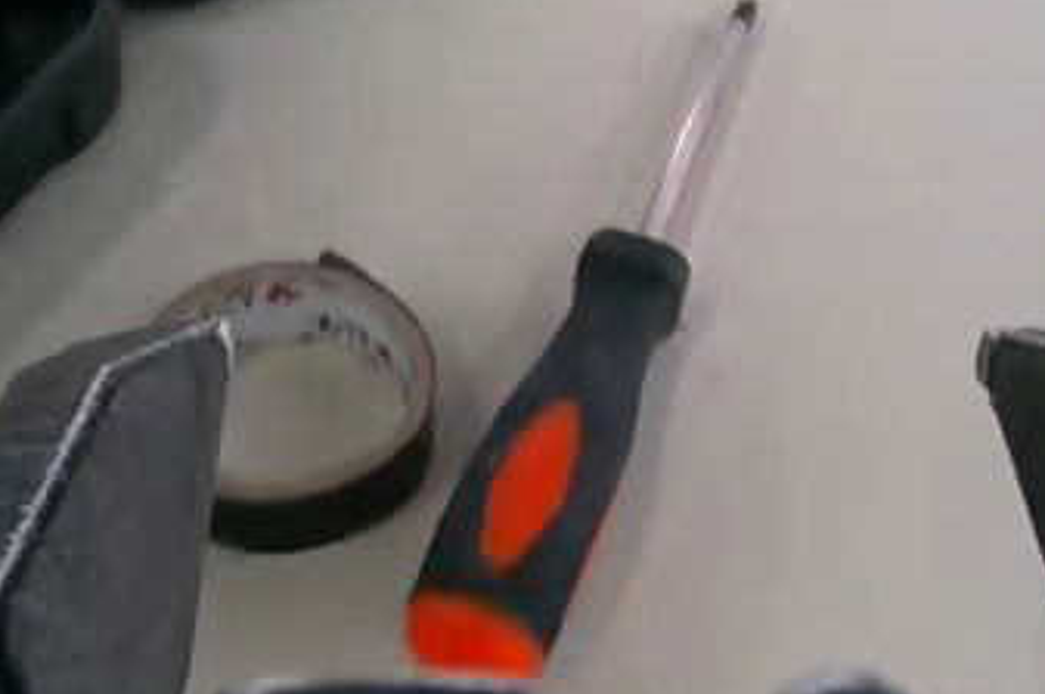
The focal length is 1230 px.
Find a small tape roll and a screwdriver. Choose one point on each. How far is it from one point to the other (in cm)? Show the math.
Small tape roll: at (327, 441), depth ~ 20.6 cm
Screwdriver: at (519, 531), depth ~ 19.5 cm
Difference across the image ~ 3.5 cm
Depth difference = 20.6 - 19.5 = 1.1 cm
Total distance = sqrt(difference across the image**2 + depth difference**2) = sqrt(3.5**2 + 1.1**2) = 3.7 cm
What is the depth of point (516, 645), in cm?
18.7
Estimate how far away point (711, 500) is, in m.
0.21
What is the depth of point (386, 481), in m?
0.21
